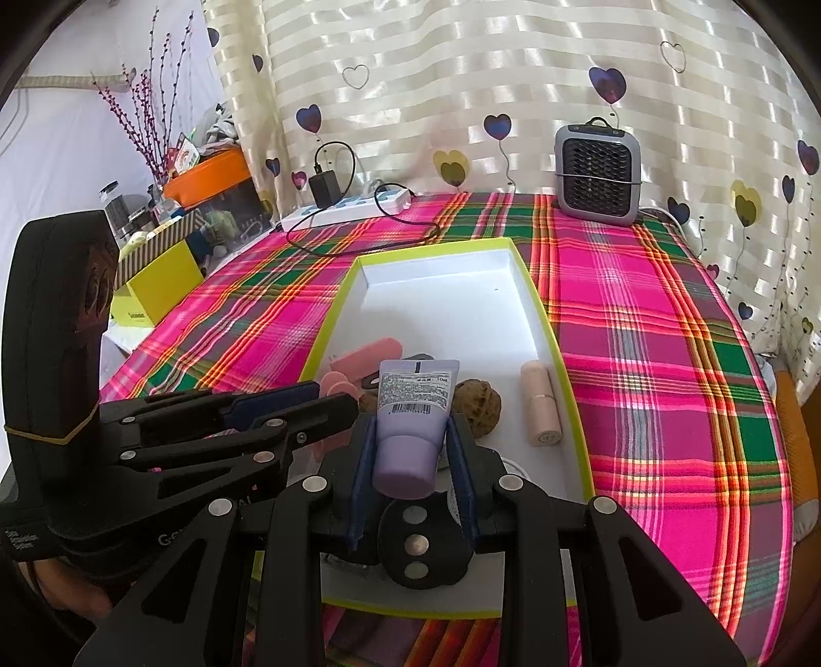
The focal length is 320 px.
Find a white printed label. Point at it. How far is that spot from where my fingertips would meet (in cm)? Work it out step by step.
Where the fingertips would meet: at (410, 432), depth: about 12.9 cm
White printed label: at (397, 388), depth: about 13.1 cm
Forward = object depth - fingertip depth = 13.1 - 12.9 = 0.2 cm
Right of the fingertips: about -0.5 cm
Down from the fingertips: about -1.9 cm
Straight-line distance = sqrt(forward^2 + right^2 + down^2) = sqrt(0.2^2 + (-0.5)^2 + (-1.9)^2) = 2.0 cm
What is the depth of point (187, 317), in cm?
38.9
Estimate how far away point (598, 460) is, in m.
0.14
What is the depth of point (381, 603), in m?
0.11
